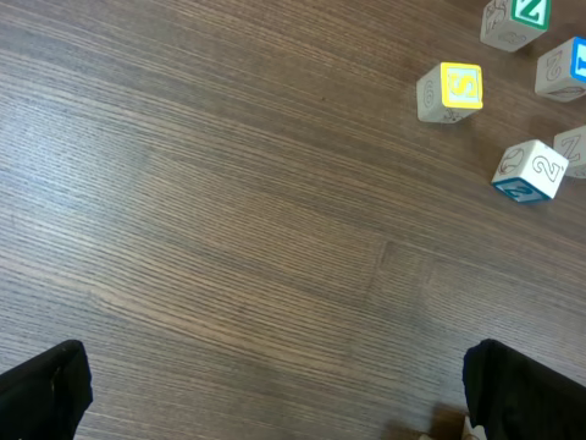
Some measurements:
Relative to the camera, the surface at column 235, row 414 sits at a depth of 9 inches.
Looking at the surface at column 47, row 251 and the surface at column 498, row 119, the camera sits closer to the surface at column 47, row 251.
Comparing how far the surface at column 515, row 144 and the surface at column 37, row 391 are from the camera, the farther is the surface at column 515, row 144.
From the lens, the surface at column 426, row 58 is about 11 inches away.
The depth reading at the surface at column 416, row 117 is 11 inches.
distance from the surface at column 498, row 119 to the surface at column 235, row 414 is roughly 11 inches
